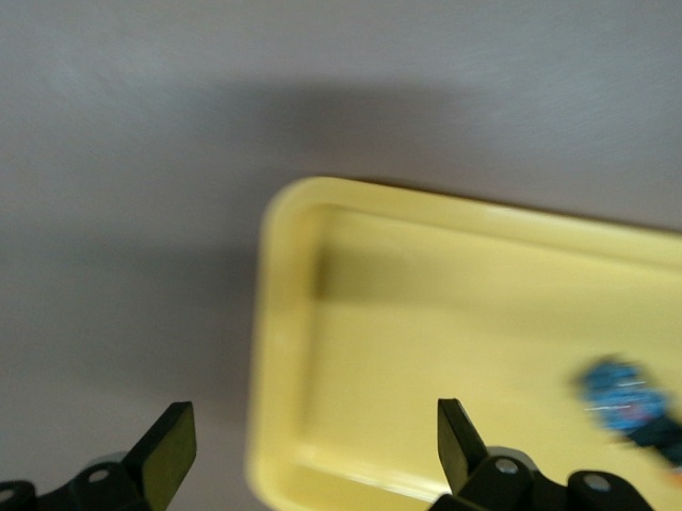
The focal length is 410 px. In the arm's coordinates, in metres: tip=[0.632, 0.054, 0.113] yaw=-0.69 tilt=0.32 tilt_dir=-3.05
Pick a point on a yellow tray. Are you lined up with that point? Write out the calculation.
Yellow tray: at (403, 298)
Where the gripper would land: (364, 293)
Offset right in the picture ≈ 0.025 m
Offset up in the picture ≈ -0.002 m
Picture right, in the arm's axes = (cos(yaw), sin(yaw)) = (cos(-0.69), sin(-0.69)) = (0.771, -0.637)
Picture up, in the arm's axes = (-sin(yaw), cos(yaw)) = (0.637, 0.771)
Move = offset right · picture right + offset up · picture up = 0.025 · (0.771, -0.637) + (-0.002) · (0.637, 0.771) = (0.018, -0.017) m
New position = tip + move = (0.632, 0.054) + (0.018, -0.017) = (0.650, 0.037) m
Distance to move = √(0.018² + (-0.017)²) = 0.025 m
Lined up (within 0.02 m)? 0.025 ≥ 0.02, so no
